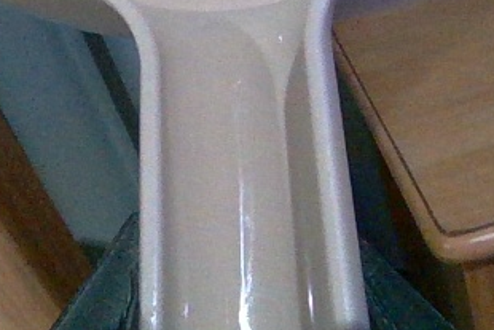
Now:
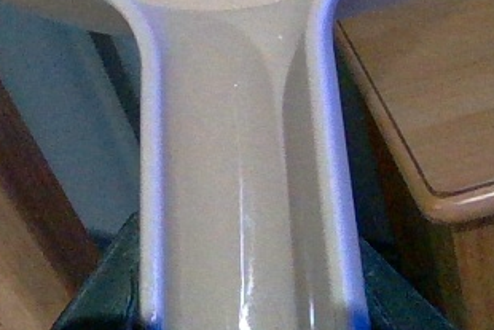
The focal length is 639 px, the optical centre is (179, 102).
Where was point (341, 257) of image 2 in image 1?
on the gripper
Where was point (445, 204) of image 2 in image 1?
[455, 243]
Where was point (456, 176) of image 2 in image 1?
[466, 214]
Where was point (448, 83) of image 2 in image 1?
[456, 117]
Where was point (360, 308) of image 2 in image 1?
on the gripper
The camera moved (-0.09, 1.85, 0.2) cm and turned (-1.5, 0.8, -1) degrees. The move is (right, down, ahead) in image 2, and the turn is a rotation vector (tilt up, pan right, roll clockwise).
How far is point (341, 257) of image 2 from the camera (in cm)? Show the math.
In image 1: it moves with the camera, so can't triangulate
Estimated depth ≈ 7.6 cm
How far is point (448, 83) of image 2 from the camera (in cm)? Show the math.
In image 1: (456, 117)
Lens distortion: small
Corrected for the turn = (456, 117) rotated by (1.5, -0.8, 1) degrees = (445, 105)
Parallax in y = 105 − 83 = 22 px
Pixels from centre = 105 − 102 = 3 px
Depth = (focal length × move down − pixels from centre × move ahead) / parallax = (639 × 1.85 − 3 × 0.2) / 22 = (1182.15 − 0.6) / 22 = 1181.55 / 22 = 53.7 cm
